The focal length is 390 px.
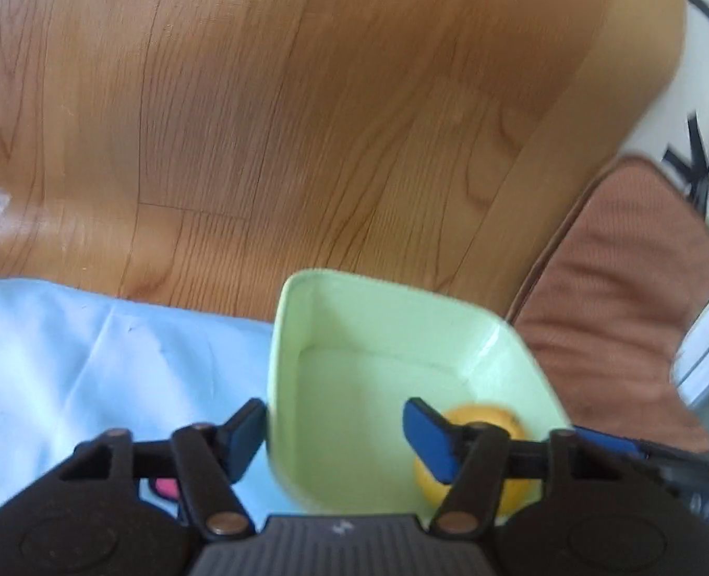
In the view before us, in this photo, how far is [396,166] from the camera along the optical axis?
258 millimetres

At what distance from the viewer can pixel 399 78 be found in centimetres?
21.1

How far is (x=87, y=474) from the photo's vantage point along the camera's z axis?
0.07 metres

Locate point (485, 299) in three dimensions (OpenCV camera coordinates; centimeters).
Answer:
(12.0, 0.9, 34.2)

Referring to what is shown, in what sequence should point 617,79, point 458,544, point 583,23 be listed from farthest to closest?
point 617,79, point 583,23, point 458,544

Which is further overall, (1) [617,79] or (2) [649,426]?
(2) [649,426]

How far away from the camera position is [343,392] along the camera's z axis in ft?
0.76

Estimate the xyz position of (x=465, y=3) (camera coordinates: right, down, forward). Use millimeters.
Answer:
(65, -168, 176)

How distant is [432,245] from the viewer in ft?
1.00

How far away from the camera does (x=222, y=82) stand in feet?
0.66

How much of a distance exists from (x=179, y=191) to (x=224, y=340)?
111 mm

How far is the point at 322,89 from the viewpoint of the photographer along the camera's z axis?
0.698 feet

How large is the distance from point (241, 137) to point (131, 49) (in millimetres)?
98

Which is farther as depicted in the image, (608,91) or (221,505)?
(608,91)

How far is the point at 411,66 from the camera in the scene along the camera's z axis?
20.5 cm

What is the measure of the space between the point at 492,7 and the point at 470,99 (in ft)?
0.22

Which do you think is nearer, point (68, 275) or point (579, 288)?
point (68, 275)

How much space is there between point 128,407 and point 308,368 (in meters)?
0.11

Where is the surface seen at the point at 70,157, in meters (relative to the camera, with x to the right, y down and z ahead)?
(-0.201, -0.098, 0.212)

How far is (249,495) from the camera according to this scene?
156mm

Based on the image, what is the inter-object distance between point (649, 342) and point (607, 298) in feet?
0.49

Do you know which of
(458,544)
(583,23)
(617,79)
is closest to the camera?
(458,544)
